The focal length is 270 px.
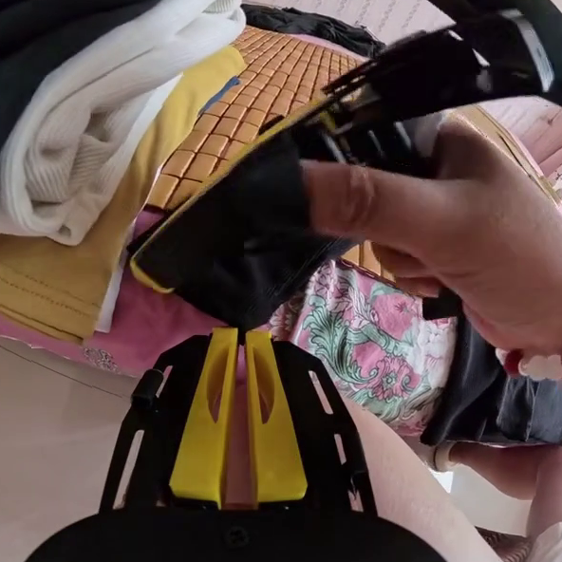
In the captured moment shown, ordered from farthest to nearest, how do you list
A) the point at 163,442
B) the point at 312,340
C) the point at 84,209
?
the point at 312,340 → the point at 84,209 → the point at 163,442

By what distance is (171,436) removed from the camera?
63 millimetres

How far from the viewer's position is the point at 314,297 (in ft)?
0.719

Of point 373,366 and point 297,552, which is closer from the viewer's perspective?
point 297,552

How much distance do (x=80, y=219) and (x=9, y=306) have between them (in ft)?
0.203

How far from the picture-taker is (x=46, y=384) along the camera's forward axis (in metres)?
0.559

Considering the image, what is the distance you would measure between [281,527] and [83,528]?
0.045 m

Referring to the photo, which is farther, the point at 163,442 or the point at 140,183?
the point at 140,183

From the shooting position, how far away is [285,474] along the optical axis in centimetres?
5.7

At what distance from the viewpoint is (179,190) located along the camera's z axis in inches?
8.67

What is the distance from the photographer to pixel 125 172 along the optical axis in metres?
0.146

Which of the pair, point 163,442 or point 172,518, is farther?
point 163,442

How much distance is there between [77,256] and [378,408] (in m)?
0.269

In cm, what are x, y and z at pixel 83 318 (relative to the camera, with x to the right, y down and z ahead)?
(-11.2, 1.8, 12.5)

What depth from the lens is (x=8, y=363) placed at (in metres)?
0.531

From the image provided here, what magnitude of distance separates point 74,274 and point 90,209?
0.038 metres

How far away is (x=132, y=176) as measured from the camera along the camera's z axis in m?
0.153

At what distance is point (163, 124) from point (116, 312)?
14.4 centimetres

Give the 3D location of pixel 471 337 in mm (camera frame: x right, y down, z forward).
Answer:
(207, 51, 246)

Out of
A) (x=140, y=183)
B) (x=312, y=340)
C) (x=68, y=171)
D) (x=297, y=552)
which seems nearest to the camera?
(x=297, y=552)

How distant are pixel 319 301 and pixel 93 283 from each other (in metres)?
0.166

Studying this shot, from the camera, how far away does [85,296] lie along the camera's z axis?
12.7cm

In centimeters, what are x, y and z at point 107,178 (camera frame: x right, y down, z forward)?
(-9.4, -6.1, 12.6)
